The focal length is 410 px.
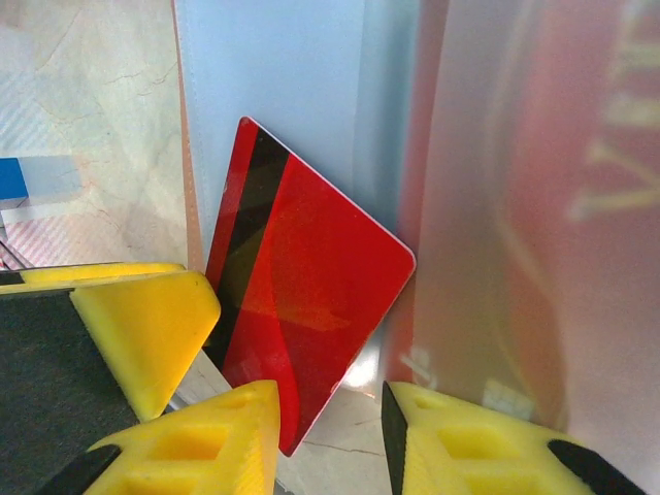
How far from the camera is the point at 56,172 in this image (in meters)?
0.259

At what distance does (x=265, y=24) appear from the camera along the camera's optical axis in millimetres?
104

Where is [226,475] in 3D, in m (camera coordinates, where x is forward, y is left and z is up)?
(0.055, 0.014, -0.031)

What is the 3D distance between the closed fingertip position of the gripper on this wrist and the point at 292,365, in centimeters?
2.2

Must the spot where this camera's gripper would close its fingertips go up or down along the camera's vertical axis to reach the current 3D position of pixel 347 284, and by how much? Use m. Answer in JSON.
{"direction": "up", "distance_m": 0.027}

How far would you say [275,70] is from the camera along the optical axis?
0.105 m

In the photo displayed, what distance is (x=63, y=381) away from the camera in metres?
0.083

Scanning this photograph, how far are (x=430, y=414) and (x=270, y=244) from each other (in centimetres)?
5.5

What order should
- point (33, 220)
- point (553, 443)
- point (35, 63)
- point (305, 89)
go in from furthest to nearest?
1. point (33, 220)
2. point (35, 63)
3. point (305, 89)
4. point (553, 443)

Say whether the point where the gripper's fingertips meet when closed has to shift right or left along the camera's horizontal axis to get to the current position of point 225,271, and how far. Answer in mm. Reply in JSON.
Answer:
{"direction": "left", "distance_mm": 31}

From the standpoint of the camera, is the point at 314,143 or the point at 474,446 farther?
the point at 314,143

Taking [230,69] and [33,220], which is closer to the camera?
[230,69]

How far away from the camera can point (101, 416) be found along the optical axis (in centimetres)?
8.6

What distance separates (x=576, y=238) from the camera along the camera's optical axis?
0.220 ft

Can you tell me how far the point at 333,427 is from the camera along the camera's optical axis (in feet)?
0.404

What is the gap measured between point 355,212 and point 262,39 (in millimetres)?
56

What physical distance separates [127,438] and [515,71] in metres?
0.088

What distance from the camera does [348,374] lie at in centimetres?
11.3

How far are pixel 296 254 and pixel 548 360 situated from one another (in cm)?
5.8

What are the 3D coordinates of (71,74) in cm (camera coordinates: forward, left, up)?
(20.3, 12.8, 8.8)

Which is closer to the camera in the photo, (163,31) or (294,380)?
(294,380)

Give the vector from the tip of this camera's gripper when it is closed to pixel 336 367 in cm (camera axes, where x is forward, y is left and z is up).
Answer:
(0.9, -0.1, 0.5)

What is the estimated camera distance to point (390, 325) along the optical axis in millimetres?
98

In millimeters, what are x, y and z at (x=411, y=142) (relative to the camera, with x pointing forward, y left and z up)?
(83, -18, 22)

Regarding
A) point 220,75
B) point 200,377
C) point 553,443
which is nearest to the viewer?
point 553,443

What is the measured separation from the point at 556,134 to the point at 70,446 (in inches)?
4.32

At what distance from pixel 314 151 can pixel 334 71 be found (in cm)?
1.9
